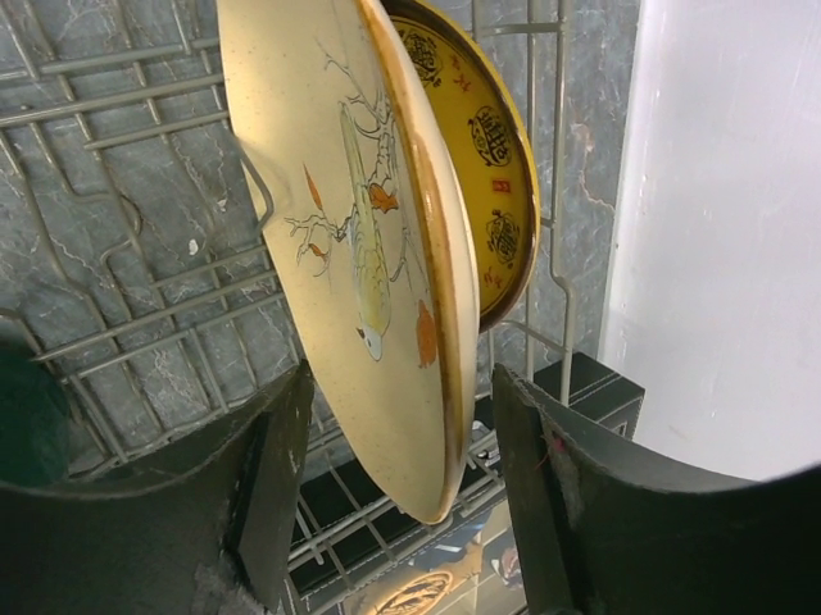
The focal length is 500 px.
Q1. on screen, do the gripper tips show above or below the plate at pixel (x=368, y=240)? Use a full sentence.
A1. In the image, the gripper tips are below the plate at pixel (x=368, y=240).

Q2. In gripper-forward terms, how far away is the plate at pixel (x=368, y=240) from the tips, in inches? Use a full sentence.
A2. To be level with the plate at pixel (x=368, y=240), the gripper must still advance 2 inches.

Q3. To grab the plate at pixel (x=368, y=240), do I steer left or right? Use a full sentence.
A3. To line up with the plate at pixel (x=368, y=240), the gripper must shift left.

